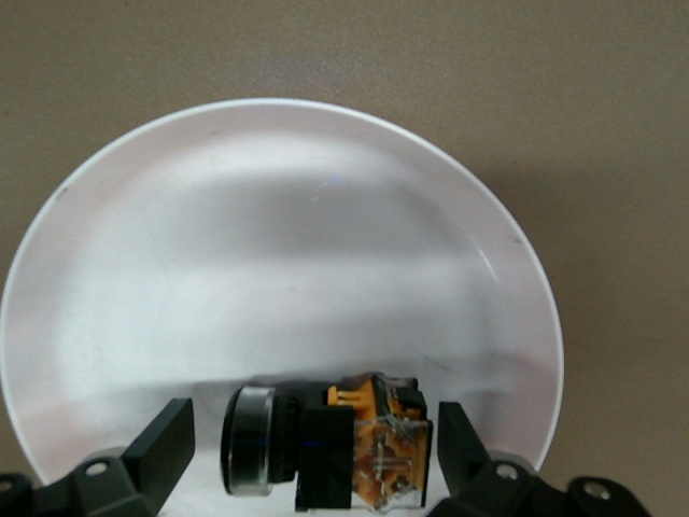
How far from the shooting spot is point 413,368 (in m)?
0.15

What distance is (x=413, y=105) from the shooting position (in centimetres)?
13.5

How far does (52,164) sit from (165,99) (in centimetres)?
4.6

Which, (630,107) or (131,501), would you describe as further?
(630,107)

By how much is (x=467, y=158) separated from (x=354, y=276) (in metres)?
0.06

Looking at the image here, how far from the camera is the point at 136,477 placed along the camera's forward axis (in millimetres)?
112

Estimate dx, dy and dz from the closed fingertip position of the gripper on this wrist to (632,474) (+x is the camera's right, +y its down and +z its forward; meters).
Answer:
(0.125, 0.026, 0.001)

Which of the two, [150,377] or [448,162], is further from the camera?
[150,377]

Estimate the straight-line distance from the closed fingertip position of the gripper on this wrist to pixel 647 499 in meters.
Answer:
0.14

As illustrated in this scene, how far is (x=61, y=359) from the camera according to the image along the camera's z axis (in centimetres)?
14.9

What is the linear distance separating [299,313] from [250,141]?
62mm

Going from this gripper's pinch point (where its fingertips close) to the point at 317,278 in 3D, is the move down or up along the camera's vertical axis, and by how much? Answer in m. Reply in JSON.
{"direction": "up", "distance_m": 0.053}

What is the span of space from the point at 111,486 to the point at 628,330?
17.1 cm

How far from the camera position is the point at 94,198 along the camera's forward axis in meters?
0.13

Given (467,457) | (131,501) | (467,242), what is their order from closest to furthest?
(131,501) < (467,457) < (467,242)

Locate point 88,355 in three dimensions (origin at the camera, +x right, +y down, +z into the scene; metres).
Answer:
(-0.096, 0.035, 0.153)

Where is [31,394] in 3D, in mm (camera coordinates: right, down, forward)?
(-110, 47, 144)

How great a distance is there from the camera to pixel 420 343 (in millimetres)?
153

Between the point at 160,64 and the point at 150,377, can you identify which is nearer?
the point at 160,64

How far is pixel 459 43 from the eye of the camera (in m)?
0.13

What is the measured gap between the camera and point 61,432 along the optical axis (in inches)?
5.94

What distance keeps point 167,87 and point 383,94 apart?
0.07m

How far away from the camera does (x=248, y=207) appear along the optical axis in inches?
5.56

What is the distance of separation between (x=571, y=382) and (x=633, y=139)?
0.09 metres

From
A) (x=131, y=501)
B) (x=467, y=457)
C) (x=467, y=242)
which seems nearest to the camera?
(x=131, y=501)

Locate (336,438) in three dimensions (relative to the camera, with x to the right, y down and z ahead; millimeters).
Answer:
(-3, 57, 132)

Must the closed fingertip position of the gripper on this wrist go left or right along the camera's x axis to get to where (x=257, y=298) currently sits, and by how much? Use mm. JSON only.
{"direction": "left", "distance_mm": 21}
